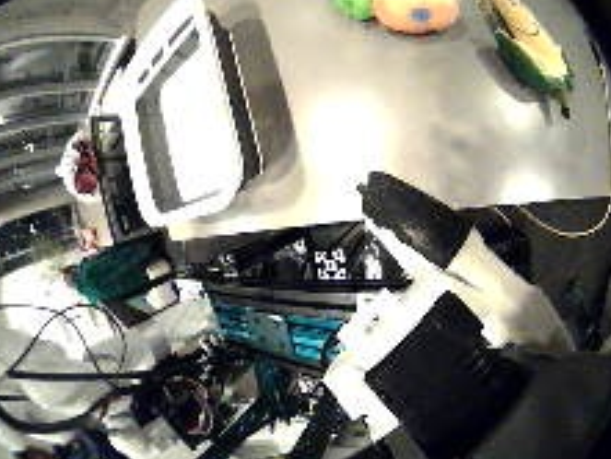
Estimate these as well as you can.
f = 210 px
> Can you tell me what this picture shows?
A shiny grey table holds a white tray, an ear of corn and a round orange item, with a black and white robot gripper at its edge and a clutter of cables and other things below.
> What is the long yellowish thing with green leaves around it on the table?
Corn
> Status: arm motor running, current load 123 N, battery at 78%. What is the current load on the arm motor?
123 N
> Is the gap between the camera and the white container at x=186, y=117 smaller than 62 centimeters?
yes
> Find the depth of the point at x=89, y=161. Measure in centimeters. No need to be exact.
91 centimeters
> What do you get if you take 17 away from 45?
28
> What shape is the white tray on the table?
Rectangular with rounded corners
